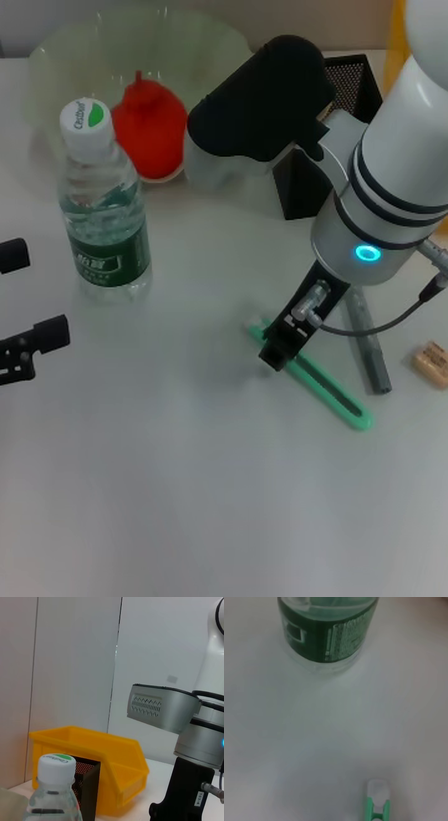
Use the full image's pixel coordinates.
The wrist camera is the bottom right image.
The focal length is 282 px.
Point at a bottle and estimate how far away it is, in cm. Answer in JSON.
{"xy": [326, 629], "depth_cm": 15.3}
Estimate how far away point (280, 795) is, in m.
0.20
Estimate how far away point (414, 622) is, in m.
0.23
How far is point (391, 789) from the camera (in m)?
0.20
